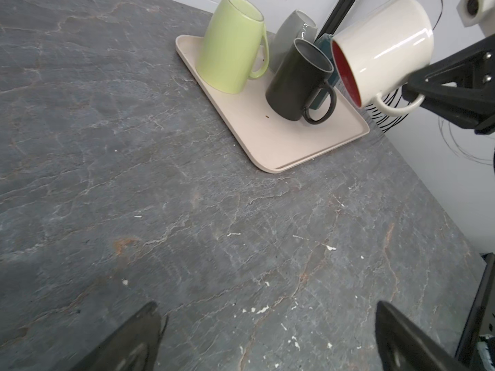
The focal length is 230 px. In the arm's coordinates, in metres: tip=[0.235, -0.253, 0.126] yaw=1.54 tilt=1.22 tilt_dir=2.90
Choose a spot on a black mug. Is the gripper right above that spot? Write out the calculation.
Black mug: at (298, 81)
Where the gripper would land: (191, 344)
Offset right in the picture ≈ 0.081 m
Offset up in the picture ≈ 0.327 m
Picture right, in the arm's axes = (cos(yaw), sin(yaw)) = (cos(1.54), sin(1.54)) = (0.031, 1.000)
Picture up, in the arm's axes = (-sin(yaw), cos(yaw)) = (-1.000, 0.031)
Move = offset right × picture right + offset up × picture up = 0.081 × (0.031, 1.000) + 0.327 × (-1.000, 0.031) = (-0.324, 0.091) m
Target = tip + move = (0.235, -0.253) + (-0.324, 0.091) = (-0.089, -0.162) m
Length of the move = √((-0.324)² + 0.091²) = 0.337 m
Lined up (within 0.02 m)? 0.337 ≥ 0.02, so no
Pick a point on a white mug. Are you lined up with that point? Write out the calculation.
White mug: at (384, 46)
Where the gripper would land: (191, 344)
Offset right in the picture ≈ 0.100 m
Offset up in the picture ≈ 0.227 m
Picture right, in the arm's axes = (cos(yaw), sin(yaw)) = (cos(1.54), sin(1.54)) = (0.031, 1.000)
Picture up, in the arm's axes = (-sin(yaw), cos(yaw)) = (-1.000, 0.031)
Move = offset right × picture right + offset up × picture up = 0.100 × (0.031, 1.000) + 0.227 × (-1.000, 0.031) = (-0.224, 0.107) m
Target = tip + move = (0.235, -0.253) + (-0.224, 0.107) = (0.011, -0.146) m
Length of the move = √((-0.224)² + 0.107²) = 0.248 m
Lined up (within 0.02 m)? 0.248 ≥ 0.02, so no
